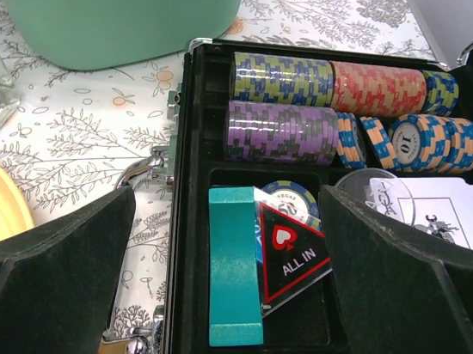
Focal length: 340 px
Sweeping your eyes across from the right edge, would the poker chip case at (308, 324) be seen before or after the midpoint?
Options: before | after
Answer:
before
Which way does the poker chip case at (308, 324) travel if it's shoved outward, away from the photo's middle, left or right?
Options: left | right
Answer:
right
